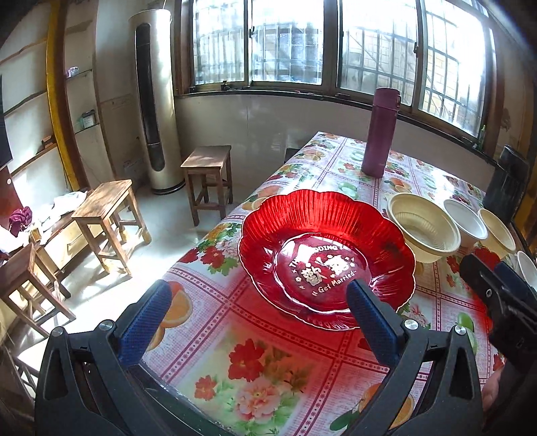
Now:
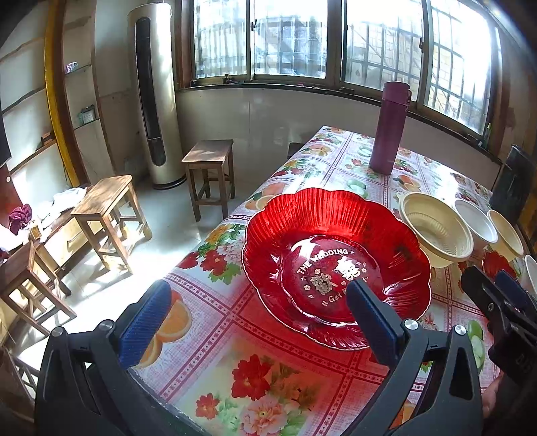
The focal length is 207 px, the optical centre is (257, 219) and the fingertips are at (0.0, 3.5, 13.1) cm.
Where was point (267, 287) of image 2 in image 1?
[261, 278]
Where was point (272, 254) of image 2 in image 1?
[266, 249]
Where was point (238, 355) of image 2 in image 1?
[234, 339]
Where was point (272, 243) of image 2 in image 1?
[265, 239]
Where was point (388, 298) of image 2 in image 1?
[375, 290]
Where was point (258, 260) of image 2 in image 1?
[253, 254]
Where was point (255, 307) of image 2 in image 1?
[251, 296]
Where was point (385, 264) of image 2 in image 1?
[372, 259]
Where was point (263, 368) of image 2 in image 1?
[257, 352]
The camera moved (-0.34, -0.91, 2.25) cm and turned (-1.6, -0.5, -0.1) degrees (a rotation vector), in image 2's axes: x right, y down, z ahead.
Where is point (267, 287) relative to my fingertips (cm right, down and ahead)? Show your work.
Same point in image 1: (261, 278)
Lens distortion: too large to triangulate
Depth ≈ 16.8 cm
Right of the camera ≈ 0.8 cm
Down from the camera ≈ 5.7 cm
From the fingertips = (right, down, depth) - fingertips = (0.8, 5.7, 16.8) - (0.0, 3.5, 13.1) = (0.8, 2.2, 3.7) cm
Between the fingers? no
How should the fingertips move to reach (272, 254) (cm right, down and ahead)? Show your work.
Same point in image 1: (266, 249)
Lens distortion: small
With the camera's turn undone = (266, 249) rotated by (1.6, 0.5, 0.1) degrees = (268, 243)
Shift in y = 243 - 254 = -11 px
Pixels from centre = 243 - 219 = 24 px
Depth = (focal length * move down - pixels from centre * move ahead) / shift = (207 * (-0.91) - 24 * 2.25) / (-11) = (-188.37 - 54) / (-11) = -242.37 / (-11) = 22.0 cm
Right of the camera = (x - centre x) * depth / focal length = (272 - 257) * 22.0 / 207 = 1.6 cm
Down from the camera = (y - centre y) * depth / focal length = (254 - 219) * 22.0 / 207 = 3.7 cm
From the fingertips = (right, down, depth) - fingertips = (1.6, 3.7, 22.0) - (0.0, 3.5, 13.1) = (1.6, 0.2, 8.9) cm
Between the fingers? no
